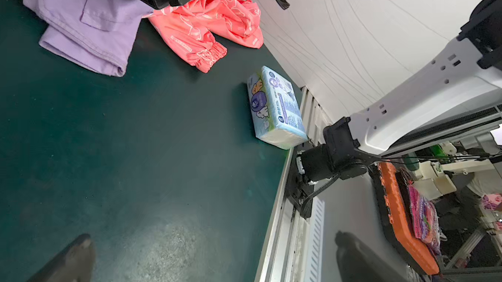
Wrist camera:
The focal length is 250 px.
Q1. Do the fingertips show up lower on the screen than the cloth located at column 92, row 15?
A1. Yes.

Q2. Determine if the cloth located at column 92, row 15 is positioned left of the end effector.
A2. Yes.

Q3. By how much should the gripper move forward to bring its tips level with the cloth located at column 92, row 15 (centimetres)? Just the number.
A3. 25.6

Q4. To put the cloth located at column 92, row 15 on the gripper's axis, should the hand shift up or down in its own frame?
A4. up

